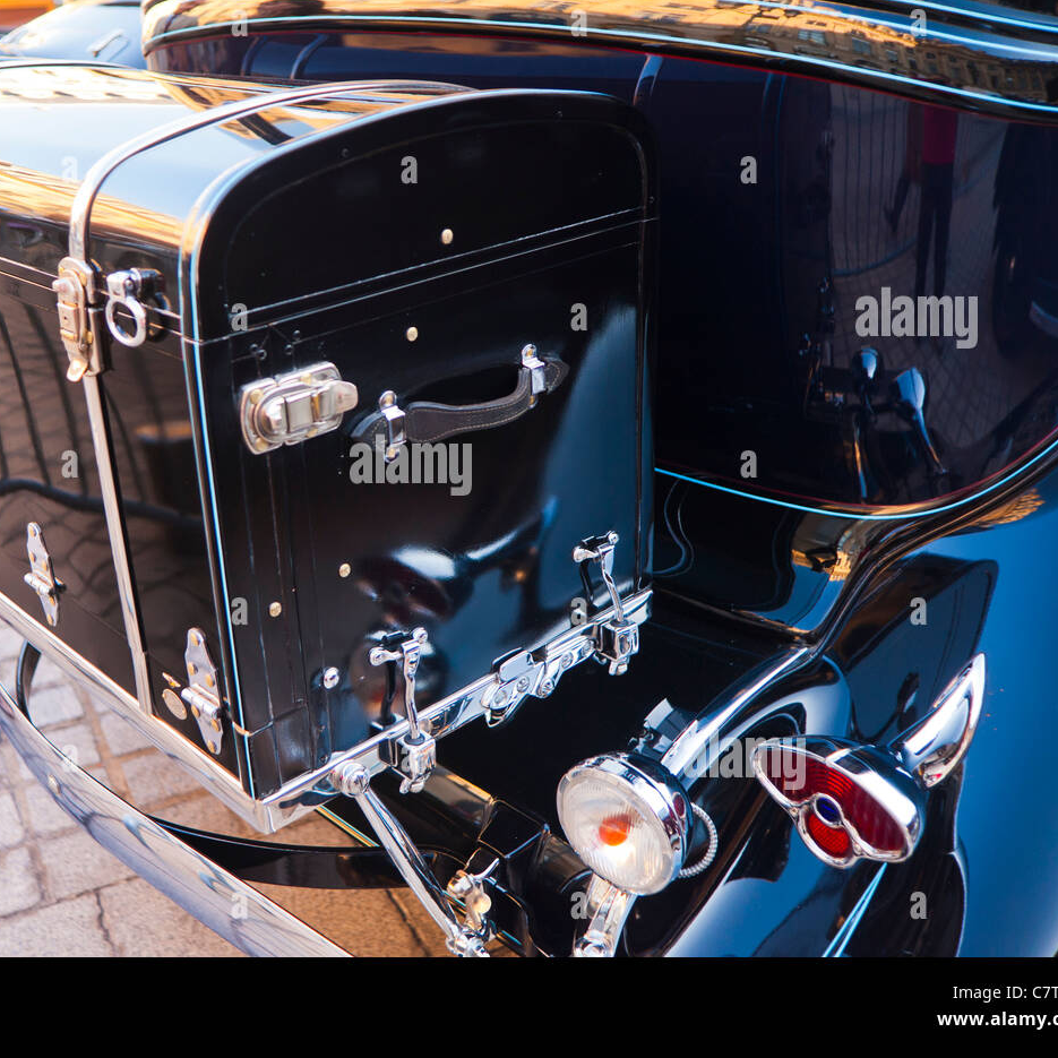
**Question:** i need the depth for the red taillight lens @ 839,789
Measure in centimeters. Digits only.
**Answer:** 110.5

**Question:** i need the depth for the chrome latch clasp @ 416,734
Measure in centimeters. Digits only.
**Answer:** 118.0

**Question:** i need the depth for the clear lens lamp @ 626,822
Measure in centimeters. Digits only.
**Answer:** 109.6

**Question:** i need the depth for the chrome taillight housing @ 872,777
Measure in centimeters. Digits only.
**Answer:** 108.9

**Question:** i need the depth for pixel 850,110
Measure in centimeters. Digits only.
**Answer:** 122.4

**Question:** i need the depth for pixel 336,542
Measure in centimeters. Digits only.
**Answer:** 110.9

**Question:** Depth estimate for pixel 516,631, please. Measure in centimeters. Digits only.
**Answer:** 125.2

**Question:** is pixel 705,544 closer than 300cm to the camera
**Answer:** Yes

